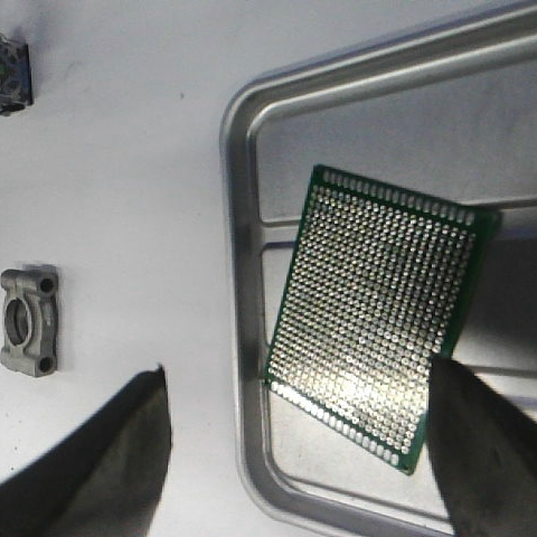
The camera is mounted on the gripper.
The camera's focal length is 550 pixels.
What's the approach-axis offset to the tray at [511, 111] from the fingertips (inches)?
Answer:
2.0 in from the fingertips.
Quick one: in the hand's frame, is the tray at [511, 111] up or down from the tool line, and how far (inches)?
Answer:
The gripper should go 2.2 in up.
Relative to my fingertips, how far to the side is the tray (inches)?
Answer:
My estimate is 2.2 in to the right.
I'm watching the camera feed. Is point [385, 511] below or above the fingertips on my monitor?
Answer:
In the image, point [385, 511] is below the fingertips.
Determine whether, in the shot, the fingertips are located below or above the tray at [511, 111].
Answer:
In the shot, the fingertips are below the tray at [511, 111].
